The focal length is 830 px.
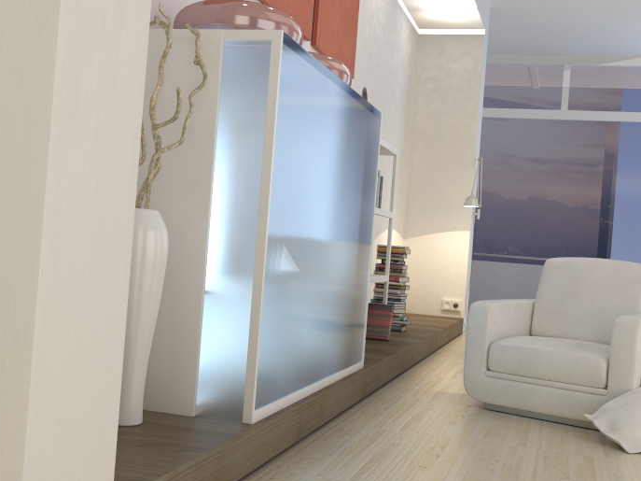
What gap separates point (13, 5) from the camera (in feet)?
5.50

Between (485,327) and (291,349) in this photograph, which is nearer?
(291,349)

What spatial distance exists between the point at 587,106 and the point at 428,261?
1064 centimetres

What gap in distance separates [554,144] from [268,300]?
49.4ft

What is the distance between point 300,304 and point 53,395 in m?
1.72

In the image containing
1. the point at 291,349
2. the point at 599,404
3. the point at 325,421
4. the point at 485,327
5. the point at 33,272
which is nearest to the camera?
the point at 33,272

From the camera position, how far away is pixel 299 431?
338cm

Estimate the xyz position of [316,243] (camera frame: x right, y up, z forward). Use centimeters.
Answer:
(-2, -1, 352)

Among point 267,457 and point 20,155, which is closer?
point 20,155

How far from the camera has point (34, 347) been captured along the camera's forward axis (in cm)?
164

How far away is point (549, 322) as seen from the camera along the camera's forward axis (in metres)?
4.78

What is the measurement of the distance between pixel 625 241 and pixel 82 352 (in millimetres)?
9990

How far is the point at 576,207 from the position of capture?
17276 mm

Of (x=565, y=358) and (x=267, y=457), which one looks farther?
(x=565, y=358)

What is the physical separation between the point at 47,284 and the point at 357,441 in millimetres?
2092

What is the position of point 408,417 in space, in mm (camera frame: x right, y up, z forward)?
(433, -870, 4074)

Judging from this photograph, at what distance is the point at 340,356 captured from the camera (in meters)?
4.02

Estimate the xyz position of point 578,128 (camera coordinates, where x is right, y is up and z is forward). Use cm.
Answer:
(544, 236, 1726)

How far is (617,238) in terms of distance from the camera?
10.7 meters

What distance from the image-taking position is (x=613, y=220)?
35.3ft

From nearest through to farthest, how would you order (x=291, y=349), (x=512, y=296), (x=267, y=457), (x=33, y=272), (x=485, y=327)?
1. (x=33, y=272)
2. (x=267, y=457)
3. (x=291, y=349)
4. (x=485, y=327)
5. (x=512, y=296)

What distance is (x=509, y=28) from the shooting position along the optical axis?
9.86 meters

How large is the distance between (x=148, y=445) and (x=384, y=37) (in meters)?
5.58
